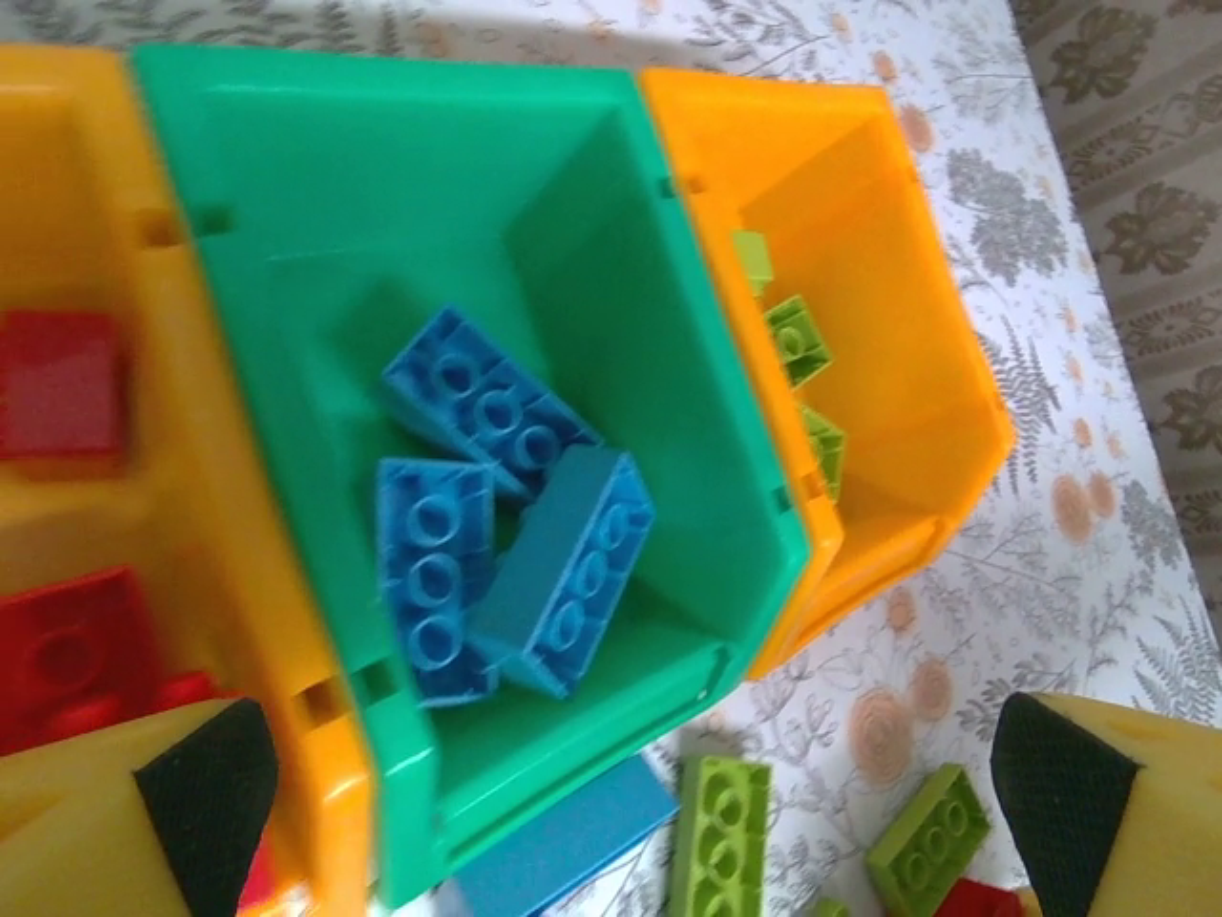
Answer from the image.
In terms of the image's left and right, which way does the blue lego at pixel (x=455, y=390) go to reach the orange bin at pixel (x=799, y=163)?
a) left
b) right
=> b
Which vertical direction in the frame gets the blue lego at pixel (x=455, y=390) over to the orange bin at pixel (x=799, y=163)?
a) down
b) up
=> b
